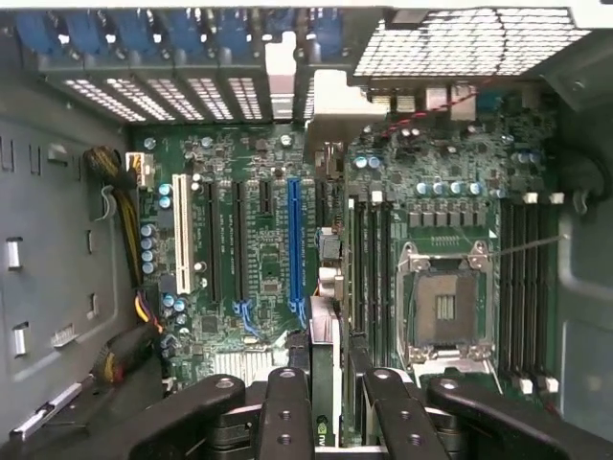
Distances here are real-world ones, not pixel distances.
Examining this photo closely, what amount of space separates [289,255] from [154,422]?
0.654 ft

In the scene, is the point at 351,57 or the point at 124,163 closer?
the point at 351,57

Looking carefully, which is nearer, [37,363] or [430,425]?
[430,425]

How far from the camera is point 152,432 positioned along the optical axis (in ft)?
0.257

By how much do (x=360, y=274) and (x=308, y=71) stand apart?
6.17 inches

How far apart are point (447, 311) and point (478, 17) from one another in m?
0.205

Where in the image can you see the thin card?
(324,330)

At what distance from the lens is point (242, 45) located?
6.53 inches

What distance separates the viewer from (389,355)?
29.1 cm

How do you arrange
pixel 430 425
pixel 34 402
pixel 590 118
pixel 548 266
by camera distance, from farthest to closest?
1. pixel 548 266
2. pixel 590 118
3. pixel 34 402
4. pixel 430 425

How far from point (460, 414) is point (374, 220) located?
197 millimetres

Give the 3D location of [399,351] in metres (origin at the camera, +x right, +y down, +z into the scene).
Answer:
(0.073, 0.090, 0.291)

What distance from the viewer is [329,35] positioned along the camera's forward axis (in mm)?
163

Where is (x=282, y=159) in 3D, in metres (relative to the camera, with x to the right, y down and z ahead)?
(-0.018, -0.056, 0.282)

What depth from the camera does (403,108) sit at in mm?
267

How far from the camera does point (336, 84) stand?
0.397ft

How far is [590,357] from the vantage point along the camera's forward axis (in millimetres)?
268

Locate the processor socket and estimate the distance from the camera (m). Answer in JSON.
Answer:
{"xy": [446, 307], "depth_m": 0.292}

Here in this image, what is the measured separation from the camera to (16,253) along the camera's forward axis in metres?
0.163
